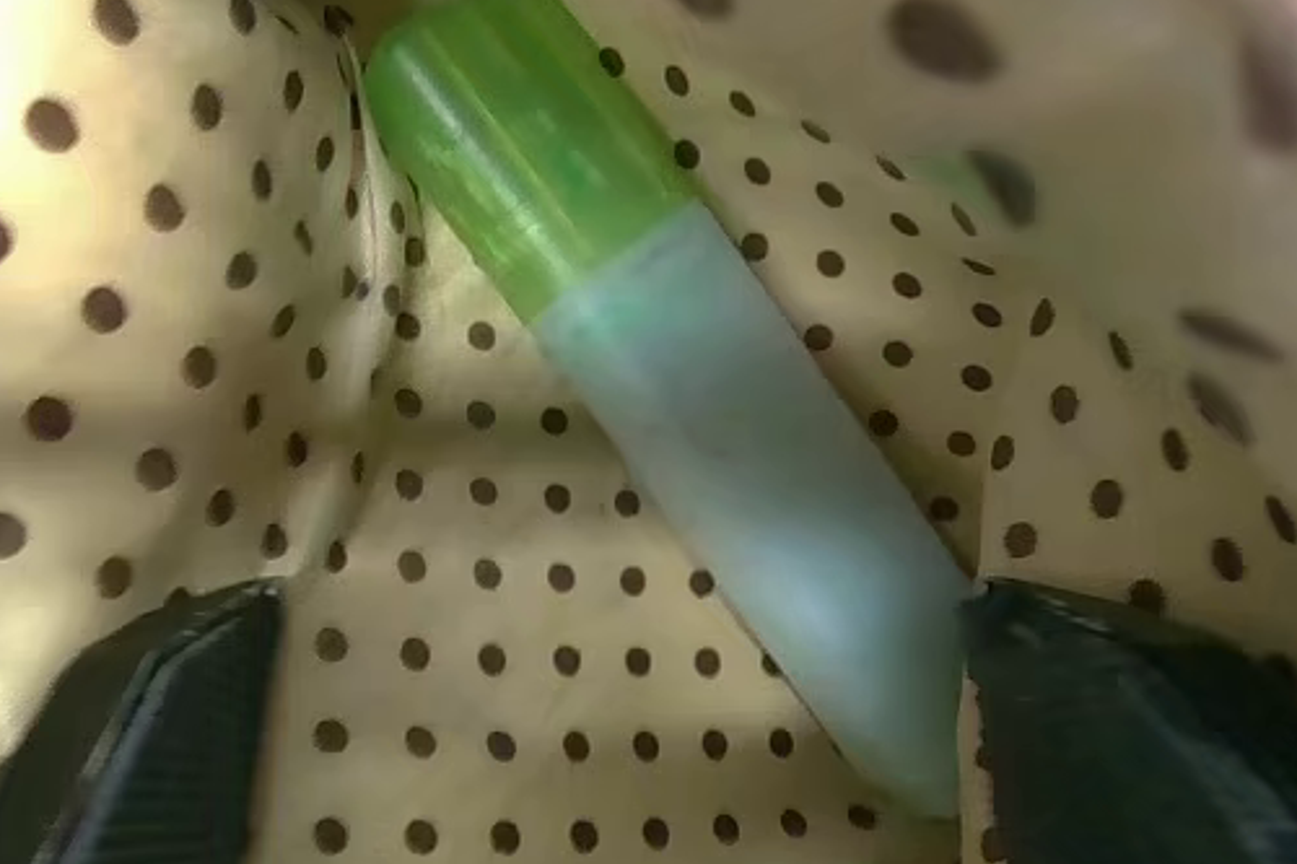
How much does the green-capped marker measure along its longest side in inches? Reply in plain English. The length of the green-capped marker is about 3.8 inches.
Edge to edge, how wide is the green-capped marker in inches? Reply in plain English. To grasp the green-capped marker, the gripper must open about 0.9 inches.
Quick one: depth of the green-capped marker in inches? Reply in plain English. The distance from the camera to the green-capped marker is 4.4 inches.
